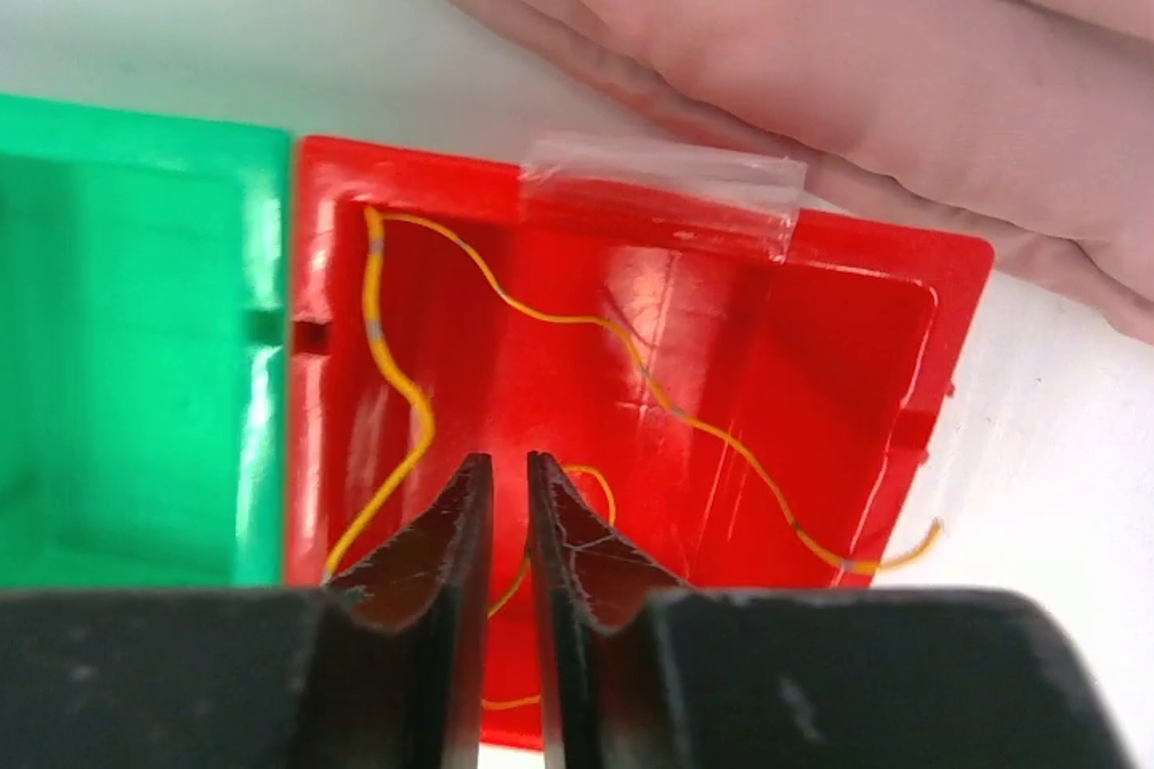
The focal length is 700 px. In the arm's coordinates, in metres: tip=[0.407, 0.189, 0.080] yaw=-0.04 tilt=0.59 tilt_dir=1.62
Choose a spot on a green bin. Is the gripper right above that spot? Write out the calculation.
Green bin: at (61, 231)
Where the gripper would land: (521, 382)
Gap right in the picture ≈ -0.134 m
Gap up in the picture ≈ 0.045 m
Picture right, in the arm's axes = (cos(yaw), sin(yaw)) = (cos(-0.04), sin(-0.04)) = (0.999, -0.040)
Picture up, in the arm's axes = (-sin(yaw), cos(yaw)) = (0.040, 0.999)
Move = gap right × picture right + gap up × picture up = -0.134 × (0.999, -0.040) + 0.045 × (0.040, 0.999) = (-0.132, 0.050) m
New position = tip + move = (0.407, 0.189) + (-0.132, 0.050) = (0.275, 0.239) m
Length of the move = √((-0.132)² + 0.050²) = 0.141 m
Lined up (within 0.02 m)? 0.141 ≥ 0.02, so no
